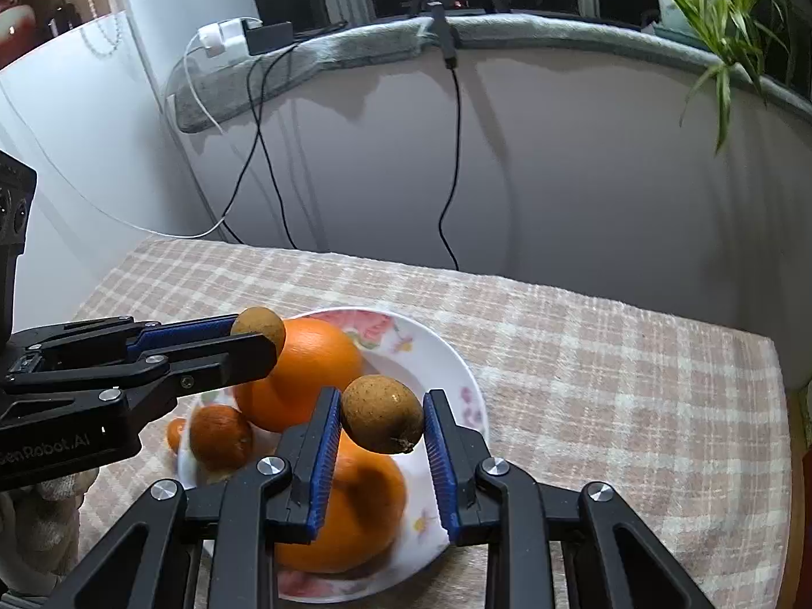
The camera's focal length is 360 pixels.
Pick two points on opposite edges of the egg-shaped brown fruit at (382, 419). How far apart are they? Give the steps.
Physical size: about 2.6 cm
Edges: (382, 375), (382, 453)
Apparent size = 453 - 375 = 78 px
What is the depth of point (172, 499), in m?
0.061
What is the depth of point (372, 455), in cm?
14.0
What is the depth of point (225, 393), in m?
0.214
